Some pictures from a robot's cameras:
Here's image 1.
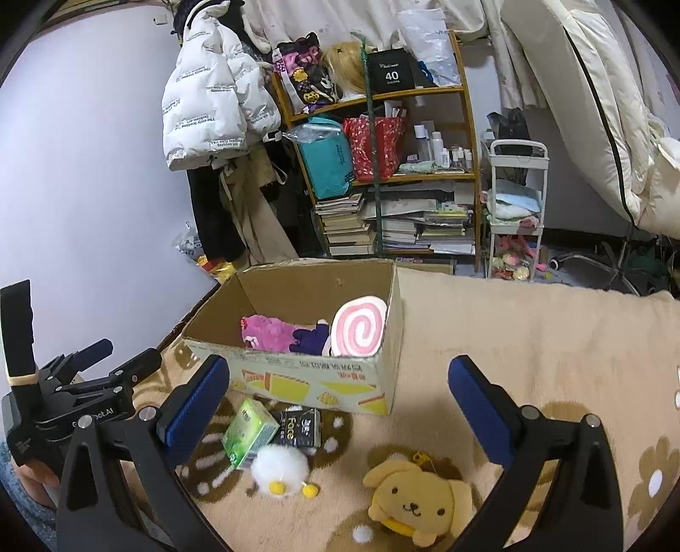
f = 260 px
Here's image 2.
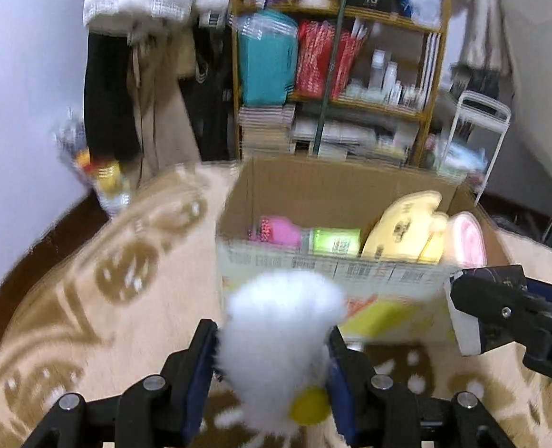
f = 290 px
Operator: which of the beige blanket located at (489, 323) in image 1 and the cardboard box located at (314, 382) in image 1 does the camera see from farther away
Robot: It would be the beige blanket.
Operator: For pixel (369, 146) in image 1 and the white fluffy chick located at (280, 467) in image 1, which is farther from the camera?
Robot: Pixel (369, 146) in image 1 is further away.
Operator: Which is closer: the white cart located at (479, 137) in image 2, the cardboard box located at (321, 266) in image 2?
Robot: the cardboard box
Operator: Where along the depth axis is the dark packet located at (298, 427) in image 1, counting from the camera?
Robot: It's 25.8 centimetres away.
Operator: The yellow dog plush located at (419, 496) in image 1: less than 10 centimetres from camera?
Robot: no
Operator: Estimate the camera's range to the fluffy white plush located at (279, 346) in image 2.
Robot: 9.1 centimetres.
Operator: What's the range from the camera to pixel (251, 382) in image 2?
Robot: Pixel (251, 382) in image 2 sits about 9.0 centimetres away.
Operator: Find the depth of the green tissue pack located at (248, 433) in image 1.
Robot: It's about 23.5 centimetres away.
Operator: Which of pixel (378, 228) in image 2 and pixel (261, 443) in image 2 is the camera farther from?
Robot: Pixel (378, 228) in image 2, it's more distant.
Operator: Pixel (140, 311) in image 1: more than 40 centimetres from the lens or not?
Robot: yes
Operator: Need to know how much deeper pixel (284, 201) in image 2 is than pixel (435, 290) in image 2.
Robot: Depth difference is 13.2 centimetres.
